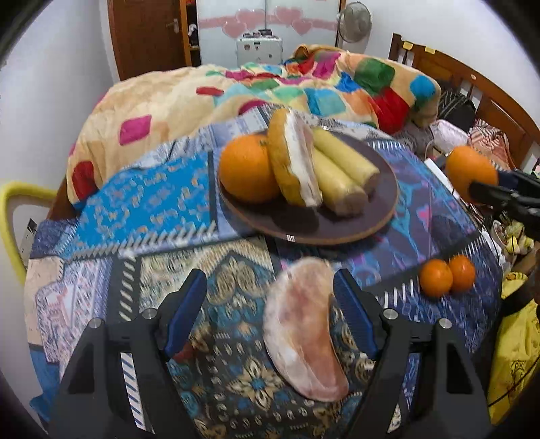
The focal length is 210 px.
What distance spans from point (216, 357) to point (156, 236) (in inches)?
4.89

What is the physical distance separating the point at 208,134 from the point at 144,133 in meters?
0.176

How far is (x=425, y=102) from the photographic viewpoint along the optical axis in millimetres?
439

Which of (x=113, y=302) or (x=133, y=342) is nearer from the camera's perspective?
(x=133, y=342)

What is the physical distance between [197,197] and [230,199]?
0.052 m

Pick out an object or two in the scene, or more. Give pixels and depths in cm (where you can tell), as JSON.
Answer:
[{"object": "pomelo wedge", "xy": [294, 159], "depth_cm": 14.1}, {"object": "colourful blanket", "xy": [270, 88], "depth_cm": 53.6}, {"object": "dark round plate", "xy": [338, 226], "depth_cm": 17.3}, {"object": "wooden headboard", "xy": [489, 91]}, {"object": "peeled pink pomelo segment", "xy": [304, 334], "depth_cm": 10.7}]

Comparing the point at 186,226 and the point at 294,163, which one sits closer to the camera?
the point at 294,163

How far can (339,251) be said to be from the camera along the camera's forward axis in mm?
169

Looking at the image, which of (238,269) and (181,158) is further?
(181,158)

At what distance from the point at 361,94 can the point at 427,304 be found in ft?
1.999

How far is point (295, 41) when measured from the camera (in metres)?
1.438

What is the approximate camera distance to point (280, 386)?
103mm

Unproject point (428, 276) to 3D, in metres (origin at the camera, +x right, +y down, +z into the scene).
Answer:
(0.130, 0.048, 0.130)

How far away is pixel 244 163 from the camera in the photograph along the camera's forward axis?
159mm

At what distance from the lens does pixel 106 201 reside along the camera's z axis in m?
0.211

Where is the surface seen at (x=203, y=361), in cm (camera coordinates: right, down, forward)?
(-4.7, 10.0, 11.3)

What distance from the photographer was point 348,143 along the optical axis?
25.1cm

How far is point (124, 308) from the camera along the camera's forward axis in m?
0.132
